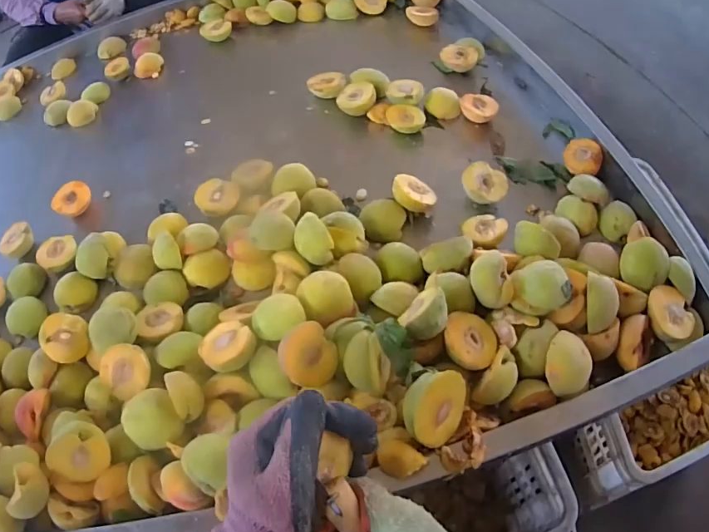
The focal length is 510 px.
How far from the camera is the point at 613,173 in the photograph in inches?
24.55

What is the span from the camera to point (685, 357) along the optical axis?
433mm

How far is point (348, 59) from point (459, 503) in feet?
2.474

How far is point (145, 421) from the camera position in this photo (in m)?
0.414

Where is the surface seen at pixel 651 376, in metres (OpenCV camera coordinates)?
(0.294, 0.094, 0.424)

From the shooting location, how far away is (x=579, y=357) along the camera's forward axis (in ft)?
1.440

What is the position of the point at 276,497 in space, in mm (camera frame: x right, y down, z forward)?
(-42, 135, 273)

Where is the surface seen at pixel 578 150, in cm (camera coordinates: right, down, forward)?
(31.1, -15.9, 63.6)

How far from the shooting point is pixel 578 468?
705 millimetres

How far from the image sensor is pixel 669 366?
427 millimetres

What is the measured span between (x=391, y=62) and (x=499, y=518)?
0.772 m

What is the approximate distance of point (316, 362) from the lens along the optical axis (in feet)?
1.441

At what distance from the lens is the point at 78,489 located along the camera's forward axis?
0.396m

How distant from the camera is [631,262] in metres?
0.517
